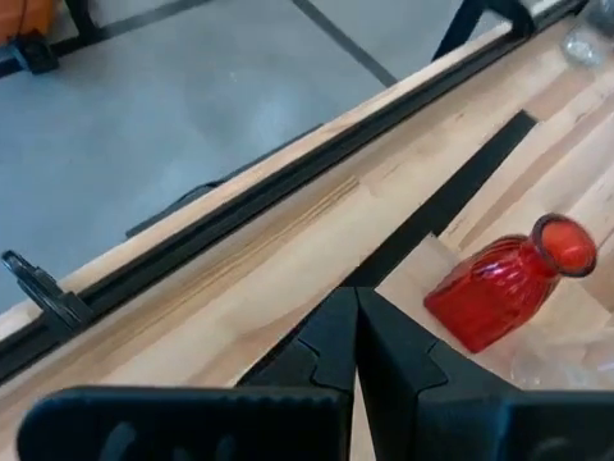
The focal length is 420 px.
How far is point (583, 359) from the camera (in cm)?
35.8
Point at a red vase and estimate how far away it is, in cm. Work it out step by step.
Position in the image: (493, 292)
Edge pixels: (490, 245), (535, 313)
Apparent size = √((535 − 490)² + (313 − 245)²) = 82 px
Actual size ≈ 4.7 cm
Distance = focal length × actual size ÷ apparent size = 420 × 4.7 ÷ 82 = 24.1 cm
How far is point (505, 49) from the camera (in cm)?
52.2
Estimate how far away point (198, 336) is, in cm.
31.1
